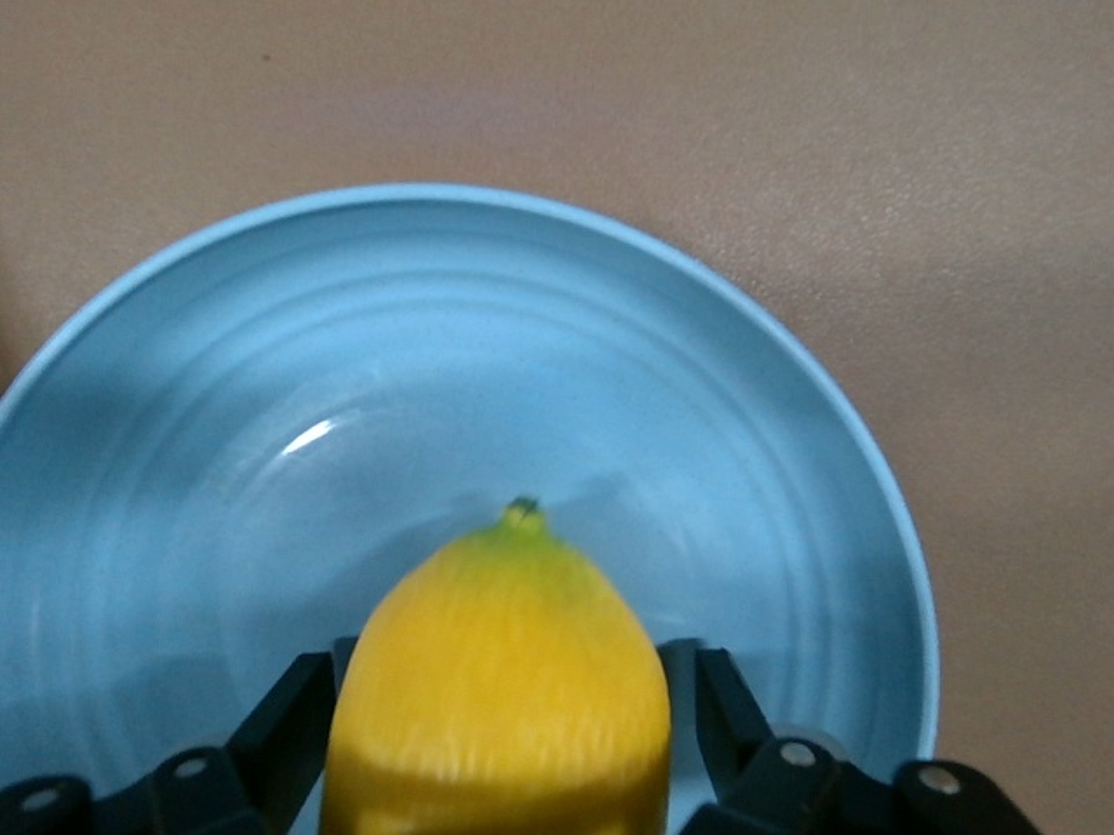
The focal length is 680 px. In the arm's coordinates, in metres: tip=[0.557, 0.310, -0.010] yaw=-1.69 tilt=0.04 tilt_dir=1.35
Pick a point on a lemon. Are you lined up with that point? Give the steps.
Lemon: at (498, 681)
Going straight down, the gripper lands at: (516, 665)
Gap right in the image ≈ 0.003 m
Gap up in the image ≈ 0.027 m, after correcting for the viewing angle (in raw pixels, the point is below the landing spot)
Image right, in the arm's axes = (cos(yaw), sin(yaw)) = (cos(-1.69), sin(-1.69)) = (-0.119, -0.993)
Image up, in the arm's axes = (-sin(yaw), cos(yaw)) = (0.993, -0.119)
Move = gap right × image right + gap up × image up = 0.003 × (-0.119, -0.993) + 0.027 × (0.993, -0.119) = (0.026, -0.006) m
Goal = tip + move = (0.557, 0.310) + (0.026, -0.006) = (0.583, 0.304) m
Distance to move = √(0.026² + (-0.006)²) = 0.027 m
Lined up (within 0.02 m)? 0.027 ≥ 0.02, so no
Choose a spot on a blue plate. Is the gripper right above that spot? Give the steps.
Blue plate: at (436, 348)
Going straight down, the gripper lands at: (516, 665)
Gap right in the image ≈ -0.014 m
Gap up in the image ≈ 0.077 m
Image right, in the arm's axes = (cos(yaw), sin(yaw)) = (cos(-1.69), sin(-1.69)) = (-0.119, -0.993)
Image up, in the arm's axes = (-sin(yaw), cos(yaw)) = (0.993, -0.119)
Move = gap right × image right + gap up × image up = -0.014 × (-0.119, -0.993) + 0.077 × (0.993, -0.119) = (0.078, 0.005) m
Goal = tip + move = (0.557, 0.310) + (0.078, 0.005) = (0.635, 0.315) m
Distance to move = √(0.078² + 0.005²) = 0.078 m
Lined up (within 0.02 m)? 0.078 ≥ 0.02, so no
